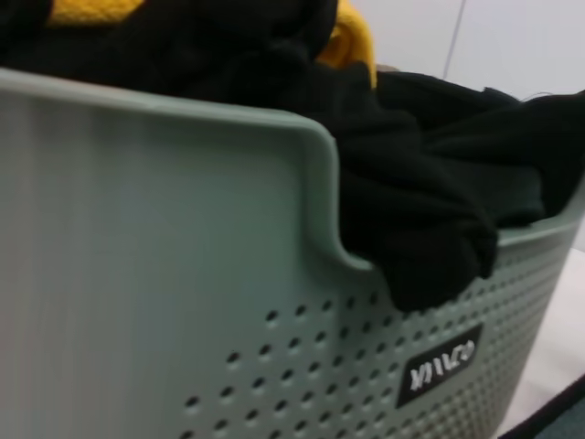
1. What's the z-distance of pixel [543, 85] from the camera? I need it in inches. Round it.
About 26 in
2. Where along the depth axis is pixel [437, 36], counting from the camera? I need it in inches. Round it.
About 22 in
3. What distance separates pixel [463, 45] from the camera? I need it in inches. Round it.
About 23 in
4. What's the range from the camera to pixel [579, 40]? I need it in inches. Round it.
About 25 in
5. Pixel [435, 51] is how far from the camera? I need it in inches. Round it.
About 23 in
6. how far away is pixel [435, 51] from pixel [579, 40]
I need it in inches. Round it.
About 8 in
